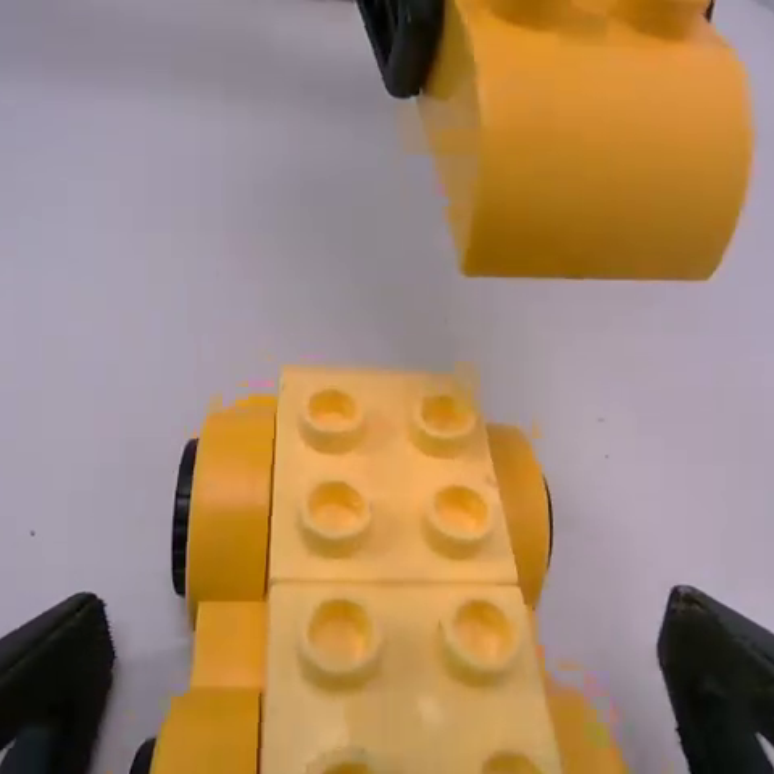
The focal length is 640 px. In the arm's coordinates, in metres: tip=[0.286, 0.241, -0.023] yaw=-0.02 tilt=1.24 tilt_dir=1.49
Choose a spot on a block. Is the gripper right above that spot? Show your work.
Block: pixel (389, 678)
Where the gripper would land: (383, 626)
Error right in the picture ~ -0.003 m
Error up in the picture ~ -0.015 m
Picture right, in the arm's axes = (cos(yaw), sin(yaw)) = (cos(-0.02), sin(-0.02)) = (1.000, -0.020)
Picture up, in the arm's axes = (-sin(yaw), cos(yaw)) = (0.020, 1.000)
Move = error right * picture right + error up * picture up = -0.003 * (1.000, -0.020) + (-0.015) * (0.020, 1.000) = (-0.003, -0.015) m
New position = tip + move = (0.286, 0.241) + (-0.003, -0.015) = (0.283, 0.226) m
Length of the move = sqrt((-0.003)**2 + (-0.015)**2) = 0.015 m
Lined up (within 0.02 m)? 0.015 < 0.02, so yes
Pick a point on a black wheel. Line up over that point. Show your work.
Black wheel: pixel (181, 500)
Where the gripper would land: (383, 626)
Error right in the picture ~ -0.032 m
Error up in the picture ~ 0.014 m
Picture right, in the arm's axes = (cos(yaw), sin(yaw)) = (cos(-0.02), sin(-0.02)) = (1.000, -0.020)
Picture up, in the arm's axes = (-sin(yaw), cos(yaw)) = (0.020, 1.000)
Move = error right * picture right + error up * picture up = -0.032 * (1.000, -0.020) + 0.014 * (0.020, 1.000) = (-0.032, 0.015) m
New position = tip + move = (0.286, 0.241) + (-0.032, 0.015) = (0.254, 0.256) m
Length of the move = sqrt((-0.032)**2 + 0.015**2) = 0.035 m
Lined up before the move (within 0.02 m)? 0.035 >= 0.02, so no
